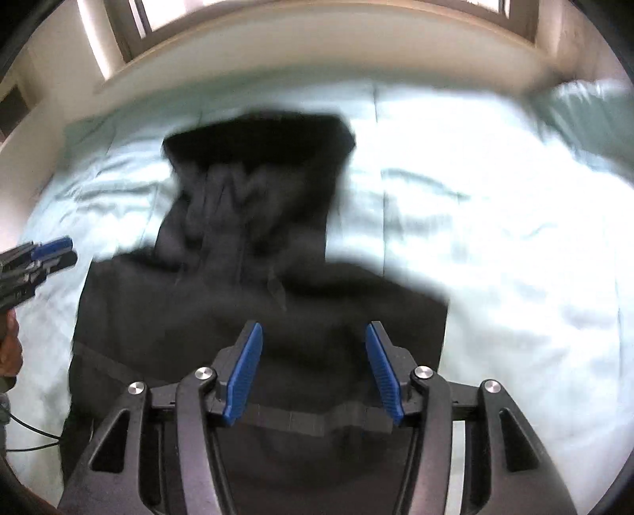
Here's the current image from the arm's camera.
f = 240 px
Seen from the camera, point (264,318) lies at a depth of 20.8 centimeters.
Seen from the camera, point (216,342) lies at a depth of 20.8 centimeters.
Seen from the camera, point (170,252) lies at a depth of 26.5 centimeters.
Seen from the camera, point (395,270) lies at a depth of 26.5 centimeters.
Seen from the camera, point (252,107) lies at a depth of 41.9 centimeters.
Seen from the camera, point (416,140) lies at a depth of 33.2 centimeters.
